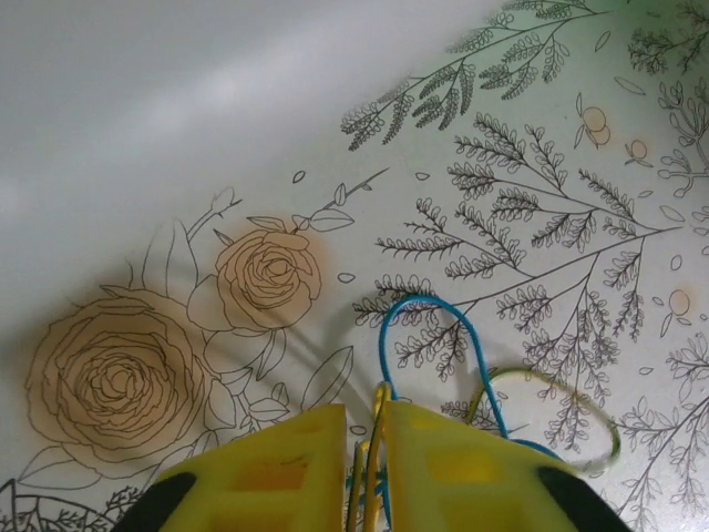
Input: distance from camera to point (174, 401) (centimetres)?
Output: roughly 10.2 centimetres
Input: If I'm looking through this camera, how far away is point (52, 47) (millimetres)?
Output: roughly 103 millimetres
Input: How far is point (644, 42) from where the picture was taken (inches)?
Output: roughly 6.1 inches
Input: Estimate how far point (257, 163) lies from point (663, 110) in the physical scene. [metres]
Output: roughly 0.145 metres
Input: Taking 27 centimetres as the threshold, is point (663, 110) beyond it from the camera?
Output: no
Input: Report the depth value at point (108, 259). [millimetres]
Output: roughly 102 millimetres
